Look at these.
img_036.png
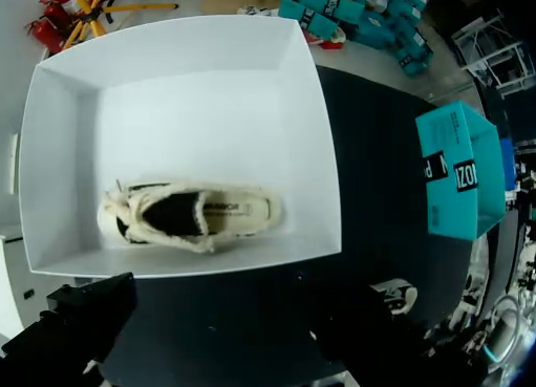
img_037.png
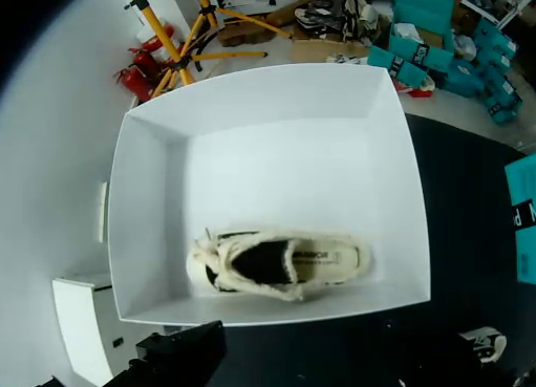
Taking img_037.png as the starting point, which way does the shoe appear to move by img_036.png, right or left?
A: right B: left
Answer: B: left
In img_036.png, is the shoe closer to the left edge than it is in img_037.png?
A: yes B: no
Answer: A: yes
